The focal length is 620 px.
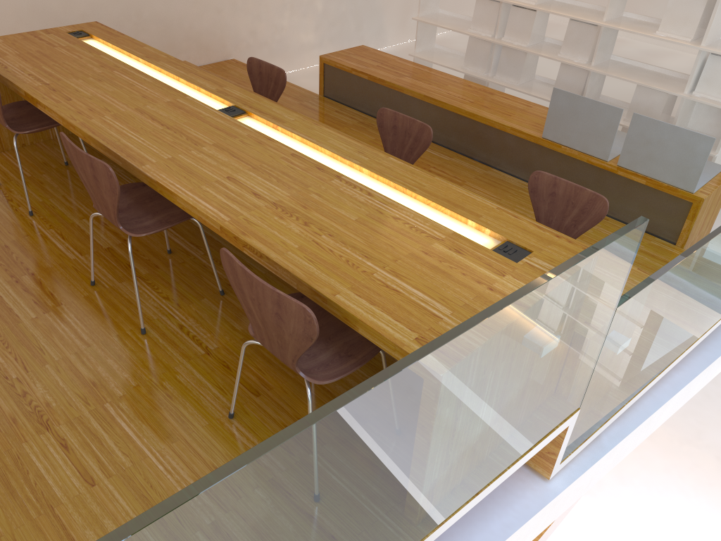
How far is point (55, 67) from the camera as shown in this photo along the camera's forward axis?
117 inches

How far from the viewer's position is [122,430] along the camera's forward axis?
2009 mm

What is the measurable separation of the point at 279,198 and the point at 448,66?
4109mm

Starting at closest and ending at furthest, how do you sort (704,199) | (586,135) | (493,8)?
(704,199), (586,135), (493,8)

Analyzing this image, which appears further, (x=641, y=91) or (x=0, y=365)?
(x=641, y=91)

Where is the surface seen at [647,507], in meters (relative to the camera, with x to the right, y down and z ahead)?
(2.26, 1.86, 4.91)

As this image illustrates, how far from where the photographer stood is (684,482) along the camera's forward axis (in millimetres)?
5121

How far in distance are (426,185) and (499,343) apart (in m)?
0.87

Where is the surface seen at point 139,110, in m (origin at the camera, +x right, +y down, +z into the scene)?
(-0.92, -0.67, 2.61)

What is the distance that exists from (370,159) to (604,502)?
3.92m

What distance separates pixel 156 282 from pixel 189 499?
182 cm

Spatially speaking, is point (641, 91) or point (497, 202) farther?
point (641, 91)

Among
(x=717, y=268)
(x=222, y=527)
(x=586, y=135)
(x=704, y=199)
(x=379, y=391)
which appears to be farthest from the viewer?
(x=586, y=135)

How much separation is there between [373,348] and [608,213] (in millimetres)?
2674

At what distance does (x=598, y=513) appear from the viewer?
4926mm

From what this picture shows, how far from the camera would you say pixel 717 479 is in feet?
16.9

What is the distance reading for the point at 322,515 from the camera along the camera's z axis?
128 cm

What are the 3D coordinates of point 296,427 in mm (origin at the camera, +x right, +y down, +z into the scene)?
(-112, 271, 1082)

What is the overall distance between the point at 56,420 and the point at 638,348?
2.06 m

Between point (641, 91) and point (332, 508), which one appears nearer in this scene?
point (332, 508)

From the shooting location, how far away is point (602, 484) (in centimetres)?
506

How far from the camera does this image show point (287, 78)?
6.52 m

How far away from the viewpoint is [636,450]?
5.36 m
